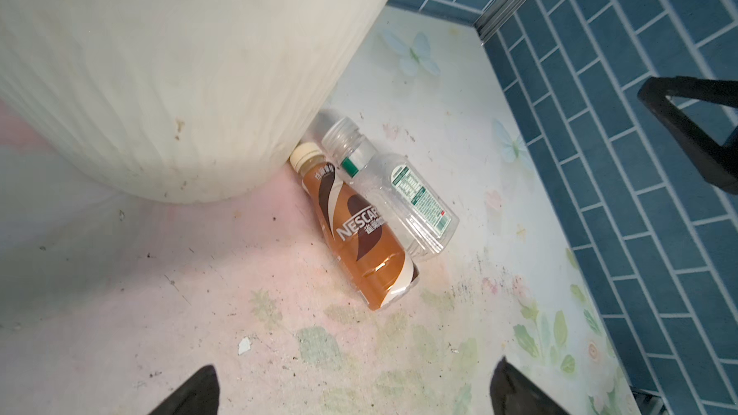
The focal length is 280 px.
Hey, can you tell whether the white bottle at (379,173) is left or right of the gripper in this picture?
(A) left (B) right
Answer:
(B)
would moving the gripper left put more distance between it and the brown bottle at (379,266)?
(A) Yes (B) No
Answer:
(A)
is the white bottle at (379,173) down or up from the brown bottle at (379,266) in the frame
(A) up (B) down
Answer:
(A)
